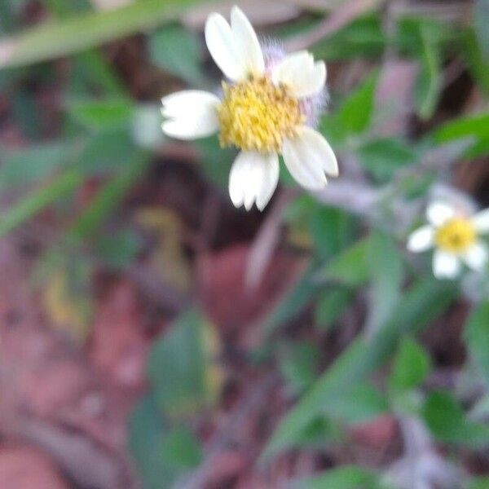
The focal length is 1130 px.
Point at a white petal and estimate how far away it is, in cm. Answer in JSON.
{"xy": [234, 46], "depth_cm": 8.2}
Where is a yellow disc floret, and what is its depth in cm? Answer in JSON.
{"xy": [257, 115], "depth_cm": 8.3}
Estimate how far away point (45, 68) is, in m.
0.15
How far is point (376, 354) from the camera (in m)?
0.12
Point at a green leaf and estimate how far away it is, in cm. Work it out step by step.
Position in the image: (363, 358)
Edge pixels: (262, 455), (450, 284)
Span in the image = √((450 − 262)² + (455 − 284)²) = 254 px
Actual span ≈ 2.7 cm
Distance = focal length × actual span ÷ span in the image = 1130 × 2.7 ÷ 254 = 12.0 cm
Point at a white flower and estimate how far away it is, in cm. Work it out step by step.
Position in the image: (257, 112)
Edge pixels: (208, 18), (310, 189)
Span in the image = √((310 − 208)² + (189 − 18)²) = 199 px
Actual span ≈ 1.5 cm
Distance = focal length × actual span ÷ span in the image = 1130 × 1.5 ÷ 199 = 8.5 cm
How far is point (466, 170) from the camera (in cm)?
12.6
